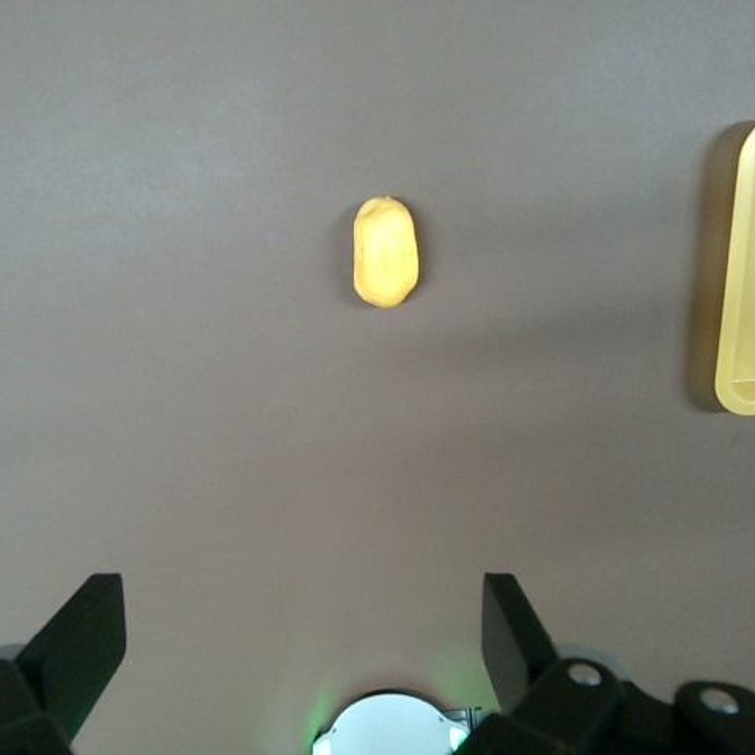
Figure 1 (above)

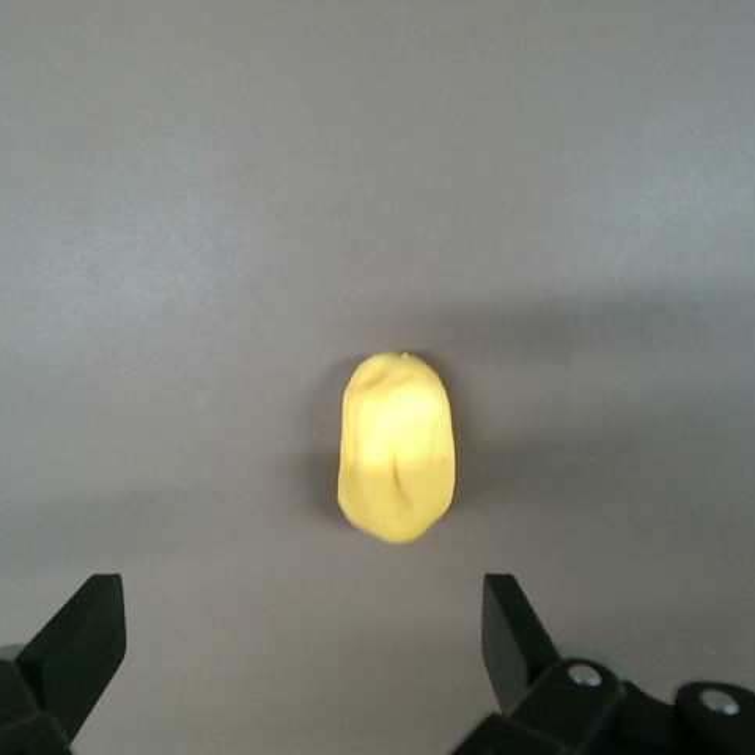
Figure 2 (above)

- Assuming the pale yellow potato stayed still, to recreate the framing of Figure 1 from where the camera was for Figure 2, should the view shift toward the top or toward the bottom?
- toward the bottom
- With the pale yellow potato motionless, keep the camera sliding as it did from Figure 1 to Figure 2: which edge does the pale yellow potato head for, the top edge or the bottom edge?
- the bottom edge
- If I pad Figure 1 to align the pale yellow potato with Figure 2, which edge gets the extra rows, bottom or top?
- top
